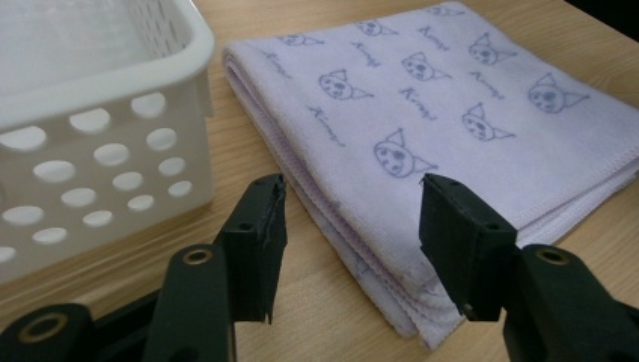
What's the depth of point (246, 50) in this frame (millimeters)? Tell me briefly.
Point (246, 50) lies at roughly 176 mm from the camera.
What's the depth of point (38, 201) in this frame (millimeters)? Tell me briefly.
Point (38, 201) lies at roughly 98 mm from the camera.
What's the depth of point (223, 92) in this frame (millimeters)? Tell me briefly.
Point (223, 92) lies at roughly 200 mm from the camera.
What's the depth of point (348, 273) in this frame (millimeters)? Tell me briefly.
Point (348, 273) lies at roughly 142 mm from the camera.
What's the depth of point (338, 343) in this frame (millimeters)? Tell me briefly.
Point (338, 343) lies at roughly 125 mm from the camera.
